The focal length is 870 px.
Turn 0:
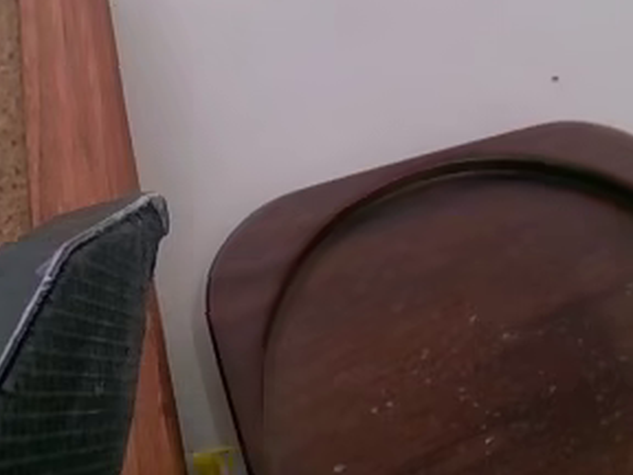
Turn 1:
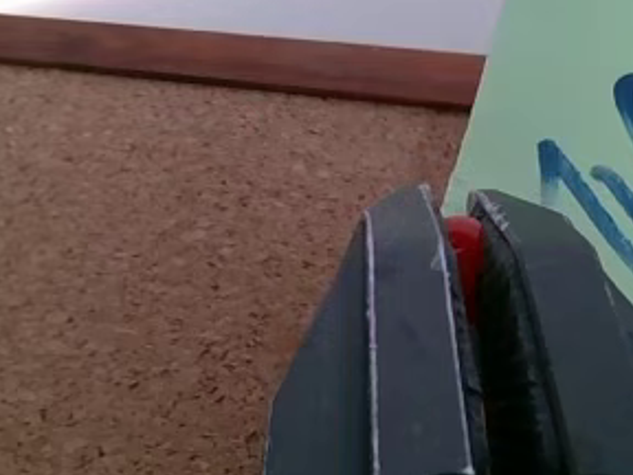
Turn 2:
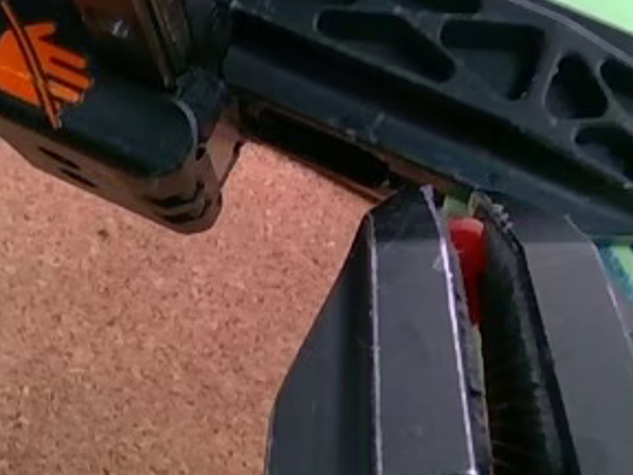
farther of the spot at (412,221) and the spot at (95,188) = spot at (95,188)
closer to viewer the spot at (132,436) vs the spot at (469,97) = spot at (469,97)
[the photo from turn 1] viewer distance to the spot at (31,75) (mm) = 217
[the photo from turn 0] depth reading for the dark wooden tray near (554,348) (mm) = 141
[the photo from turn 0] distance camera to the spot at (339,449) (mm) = 131
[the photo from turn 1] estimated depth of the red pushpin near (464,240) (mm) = 89
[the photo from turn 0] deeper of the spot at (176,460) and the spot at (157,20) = spot at (157,20)
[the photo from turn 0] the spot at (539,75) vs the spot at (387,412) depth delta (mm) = 54
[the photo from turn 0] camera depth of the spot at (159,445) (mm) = 128
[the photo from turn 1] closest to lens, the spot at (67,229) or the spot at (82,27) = spot at (67,229)
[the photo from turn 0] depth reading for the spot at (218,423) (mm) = 140
